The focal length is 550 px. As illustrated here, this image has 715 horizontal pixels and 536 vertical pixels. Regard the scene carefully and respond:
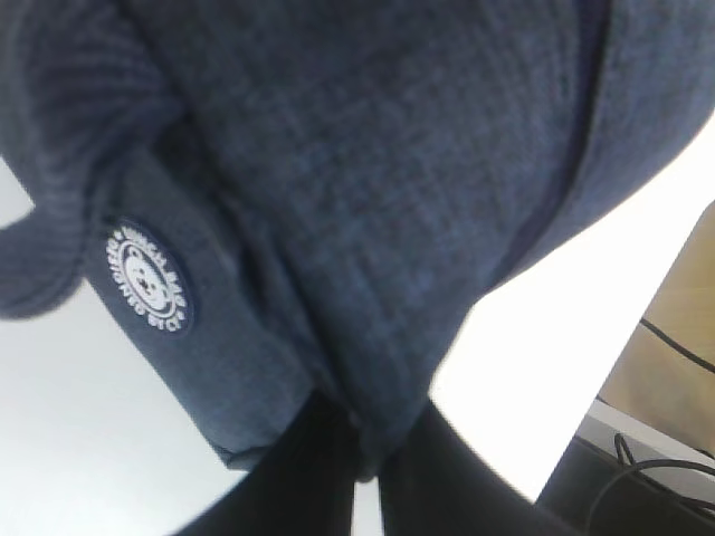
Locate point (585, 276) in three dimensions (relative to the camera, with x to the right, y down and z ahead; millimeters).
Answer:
(130, 15, 316)

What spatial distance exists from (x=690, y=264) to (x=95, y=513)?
131.9 cm

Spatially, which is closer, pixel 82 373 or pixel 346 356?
pixel 346 356

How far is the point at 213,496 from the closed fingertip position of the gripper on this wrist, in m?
0.16

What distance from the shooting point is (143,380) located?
9.68 inches

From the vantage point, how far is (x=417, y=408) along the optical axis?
9.2cm

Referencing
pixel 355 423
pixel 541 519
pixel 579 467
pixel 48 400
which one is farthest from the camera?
pixel 579 467

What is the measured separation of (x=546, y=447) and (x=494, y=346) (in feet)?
0.20

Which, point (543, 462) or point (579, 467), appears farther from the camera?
point (579, 467)

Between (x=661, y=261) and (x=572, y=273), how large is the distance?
6.3 centimetres

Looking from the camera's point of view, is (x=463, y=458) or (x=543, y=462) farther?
(x=543, y=462)

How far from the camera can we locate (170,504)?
0.24 metres

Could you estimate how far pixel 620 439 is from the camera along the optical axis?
74.8 centimetres

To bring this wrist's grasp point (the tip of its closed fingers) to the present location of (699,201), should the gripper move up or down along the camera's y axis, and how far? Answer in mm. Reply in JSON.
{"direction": "up", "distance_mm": 65}

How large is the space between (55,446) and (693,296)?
1.32m

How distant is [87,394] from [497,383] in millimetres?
198

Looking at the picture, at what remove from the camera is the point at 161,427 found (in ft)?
0.81

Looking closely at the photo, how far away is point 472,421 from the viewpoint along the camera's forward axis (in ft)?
0.94

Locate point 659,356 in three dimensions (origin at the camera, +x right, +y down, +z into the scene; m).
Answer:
(0.637, 0.226, 1.171)

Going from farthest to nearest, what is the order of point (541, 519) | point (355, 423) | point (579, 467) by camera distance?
point (579, 467) → point (355, 423) → point (541, 519)

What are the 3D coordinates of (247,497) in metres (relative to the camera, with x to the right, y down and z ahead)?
(-0.014, 0.031, 0.068)

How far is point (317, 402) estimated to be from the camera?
3.73 inches

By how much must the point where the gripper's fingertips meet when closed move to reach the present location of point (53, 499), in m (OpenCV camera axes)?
(-0.130, 0.069, 0.112)

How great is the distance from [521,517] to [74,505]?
23.2 centimetres

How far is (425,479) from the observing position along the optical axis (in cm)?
7.3

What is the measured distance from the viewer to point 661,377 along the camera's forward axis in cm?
116.7

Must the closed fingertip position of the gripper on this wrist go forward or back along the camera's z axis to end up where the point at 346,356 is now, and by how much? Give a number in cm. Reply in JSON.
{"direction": "back", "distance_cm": 2.3}
